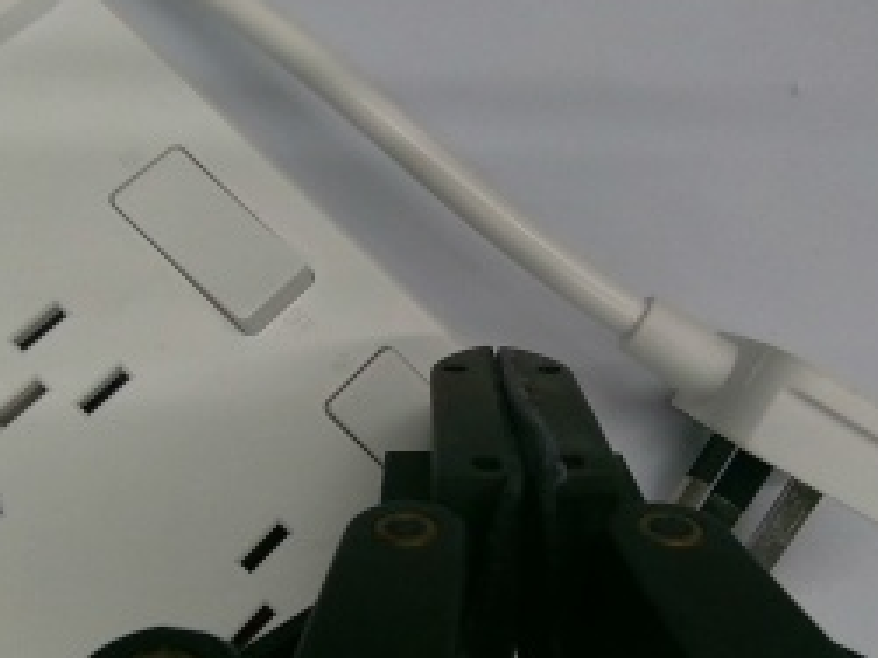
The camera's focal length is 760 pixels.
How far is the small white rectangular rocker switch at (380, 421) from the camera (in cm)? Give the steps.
Actual size ≈ 1.4 cm
Edge pixels: (357, 445), (424, 378)
Apparent size = sqrt((424 - 357)^2 + (445 - 378)^2) = 95 px
Depth = focal length * actual size / apparent size = 760 * 1.4 / 95 = 11.2 cm
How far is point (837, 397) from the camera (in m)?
0.114
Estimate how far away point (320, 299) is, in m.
0.114
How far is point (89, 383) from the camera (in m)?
0.105
